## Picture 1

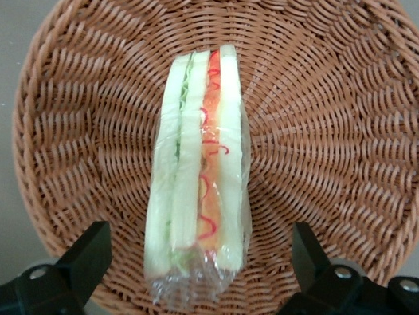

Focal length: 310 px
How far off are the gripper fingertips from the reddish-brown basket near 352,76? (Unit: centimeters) 16.2
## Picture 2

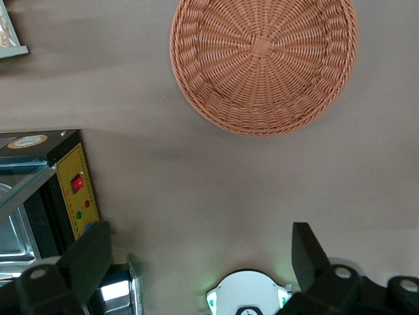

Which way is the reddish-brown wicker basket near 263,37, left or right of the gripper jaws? right
